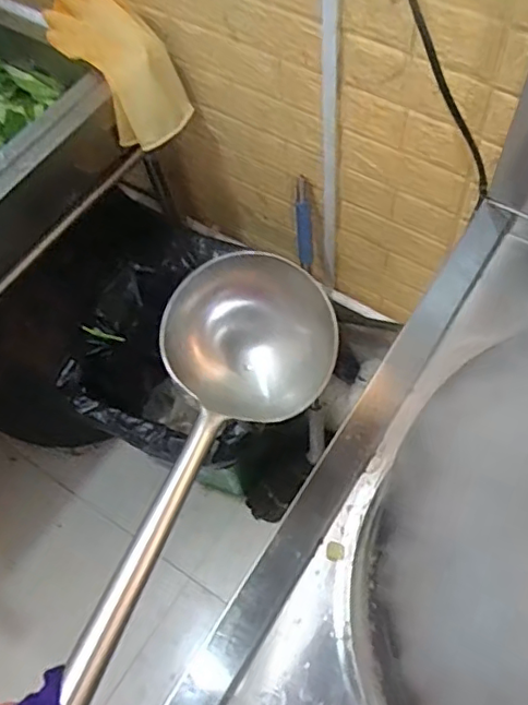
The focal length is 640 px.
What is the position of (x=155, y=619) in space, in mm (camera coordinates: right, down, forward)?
(-205, 506, 1233)

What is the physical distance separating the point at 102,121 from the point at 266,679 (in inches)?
28.52

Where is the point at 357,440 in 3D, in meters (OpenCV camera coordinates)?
(0.093, 0.087, 0.632)

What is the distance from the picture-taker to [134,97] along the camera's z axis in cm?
88.2

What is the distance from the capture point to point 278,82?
33.51 inches

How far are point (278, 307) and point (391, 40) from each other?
0.42 meters

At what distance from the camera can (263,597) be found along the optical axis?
57.9cm

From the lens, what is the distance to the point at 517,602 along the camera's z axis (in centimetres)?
44.0

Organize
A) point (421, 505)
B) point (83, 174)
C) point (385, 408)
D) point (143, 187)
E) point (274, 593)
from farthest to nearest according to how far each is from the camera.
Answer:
point (143, 187), point (83, 174), point (385, 408), point (274, 593), point (421, 505)

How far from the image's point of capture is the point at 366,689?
1.826ft

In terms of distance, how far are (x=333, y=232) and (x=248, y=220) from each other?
21.3cm

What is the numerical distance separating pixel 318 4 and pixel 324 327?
0.48 m

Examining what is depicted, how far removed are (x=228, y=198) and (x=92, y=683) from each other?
0.95m

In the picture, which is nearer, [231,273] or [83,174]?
[231,273]

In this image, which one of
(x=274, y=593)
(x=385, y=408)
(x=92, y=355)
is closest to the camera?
(x=274, y=593)

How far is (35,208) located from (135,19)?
30.2 cm

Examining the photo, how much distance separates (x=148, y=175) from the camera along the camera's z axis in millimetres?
1133

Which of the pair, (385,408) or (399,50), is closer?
(385,408)

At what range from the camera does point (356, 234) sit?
1.04 m

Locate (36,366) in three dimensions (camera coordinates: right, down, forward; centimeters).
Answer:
(-48.9, 2.9, 139.5)

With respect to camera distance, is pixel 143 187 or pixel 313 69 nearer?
pixel 313 69

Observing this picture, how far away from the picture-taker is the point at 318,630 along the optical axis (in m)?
0.59

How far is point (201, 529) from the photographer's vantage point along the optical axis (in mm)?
1320
